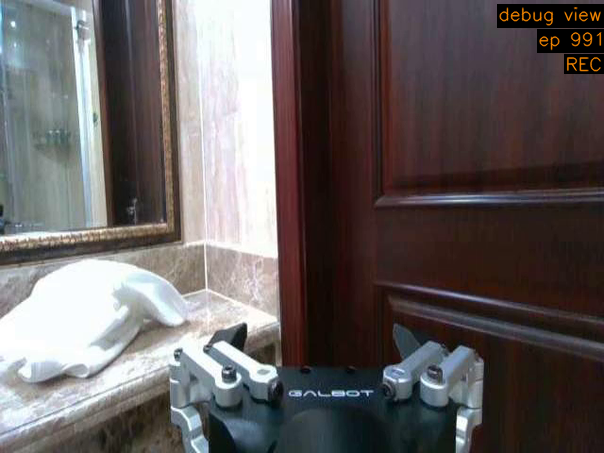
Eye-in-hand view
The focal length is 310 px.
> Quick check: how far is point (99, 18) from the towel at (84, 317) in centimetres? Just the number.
163.6
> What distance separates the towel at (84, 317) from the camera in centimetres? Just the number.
57.0
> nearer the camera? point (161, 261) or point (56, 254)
point (56, 254)
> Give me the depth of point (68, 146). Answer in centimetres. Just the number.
211.2
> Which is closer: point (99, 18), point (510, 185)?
point (510, 185)
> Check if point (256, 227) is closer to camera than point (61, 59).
yes
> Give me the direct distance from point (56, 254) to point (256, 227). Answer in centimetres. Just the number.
47.4
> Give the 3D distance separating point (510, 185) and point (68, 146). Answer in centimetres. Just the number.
258.1
